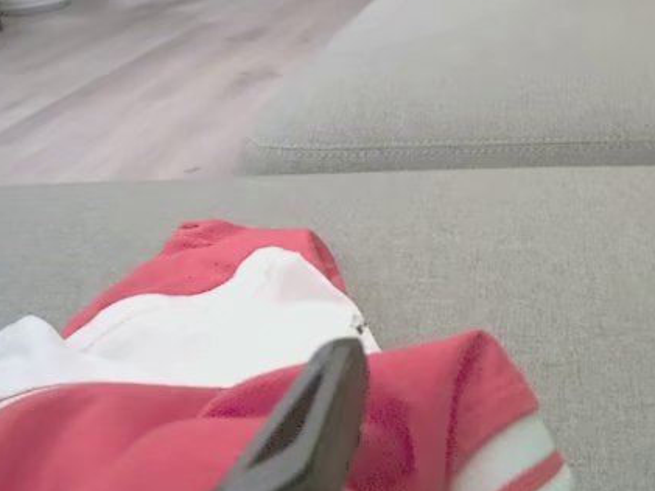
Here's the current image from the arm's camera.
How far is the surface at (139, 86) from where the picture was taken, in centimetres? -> Approx. 222.0cm
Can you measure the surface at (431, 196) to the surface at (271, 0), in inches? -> Approx. 113.9in
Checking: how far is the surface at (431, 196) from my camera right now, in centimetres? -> Approx. 41.5cm
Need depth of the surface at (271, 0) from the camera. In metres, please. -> Approx. 3.149m
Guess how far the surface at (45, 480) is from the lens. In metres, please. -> Approx. 0.156m
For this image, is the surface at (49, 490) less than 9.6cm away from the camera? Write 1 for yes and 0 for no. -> 0
